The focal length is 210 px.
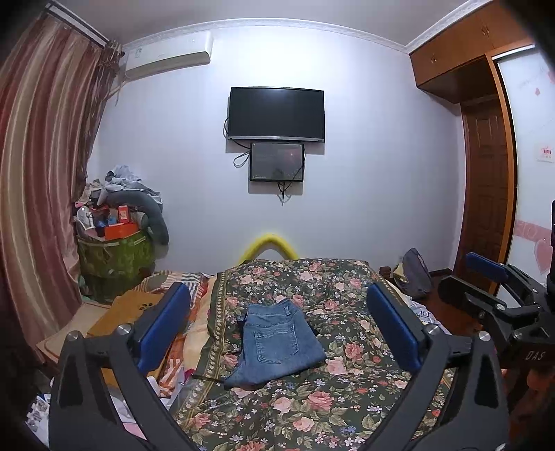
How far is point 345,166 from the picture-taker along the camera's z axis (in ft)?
5.310

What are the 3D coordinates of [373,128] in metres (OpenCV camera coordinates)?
(0.817, -0.816, 1.569)

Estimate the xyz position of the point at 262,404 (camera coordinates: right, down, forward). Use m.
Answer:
(-0.032, 0.360, 0.311)

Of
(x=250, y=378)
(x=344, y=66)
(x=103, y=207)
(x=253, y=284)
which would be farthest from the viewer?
(x=344, y=66)

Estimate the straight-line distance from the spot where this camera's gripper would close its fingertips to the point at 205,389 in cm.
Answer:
46.0

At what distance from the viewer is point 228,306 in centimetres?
71.9

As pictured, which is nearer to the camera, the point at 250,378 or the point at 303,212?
the point at 250,378

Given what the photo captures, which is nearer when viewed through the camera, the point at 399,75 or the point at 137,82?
the point at 137,82

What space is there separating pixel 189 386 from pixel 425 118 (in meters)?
2.539

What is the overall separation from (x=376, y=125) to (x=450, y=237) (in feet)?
5.041

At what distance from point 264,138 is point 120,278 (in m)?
1.474

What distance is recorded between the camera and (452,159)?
1680 millimetres

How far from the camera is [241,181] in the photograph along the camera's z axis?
62.42 inches

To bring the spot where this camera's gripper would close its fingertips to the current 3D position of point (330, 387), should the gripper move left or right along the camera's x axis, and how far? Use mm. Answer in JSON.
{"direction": "right", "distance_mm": 103}

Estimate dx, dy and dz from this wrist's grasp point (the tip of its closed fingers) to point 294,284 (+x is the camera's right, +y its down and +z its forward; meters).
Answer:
(0.067, 0.218, 0.736)

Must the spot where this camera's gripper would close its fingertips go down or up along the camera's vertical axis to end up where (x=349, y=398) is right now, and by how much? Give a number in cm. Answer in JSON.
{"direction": "down", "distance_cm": 28.5}

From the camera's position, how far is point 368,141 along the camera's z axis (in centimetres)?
158.9

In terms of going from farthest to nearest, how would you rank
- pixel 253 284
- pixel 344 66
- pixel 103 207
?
1. pixel 344 66
2. pixel 103 207
3. pixel 253 284

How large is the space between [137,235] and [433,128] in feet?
9.364

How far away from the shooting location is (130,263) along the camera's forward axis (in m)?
1.200

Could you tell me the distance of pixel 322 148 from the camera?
1577 mm

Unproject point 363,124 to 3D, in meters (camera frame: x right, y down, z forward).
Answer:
(0.712, -0.839, 1.557)

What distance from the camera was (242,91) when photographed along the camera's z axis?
4.543 ft

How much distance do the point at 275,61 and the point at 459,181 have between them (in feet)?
7.499

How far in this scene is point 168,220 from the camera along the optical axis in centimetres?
159.0

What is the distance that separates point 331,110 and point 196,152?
1133 mm

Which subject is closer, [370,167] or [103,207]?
[103,207]
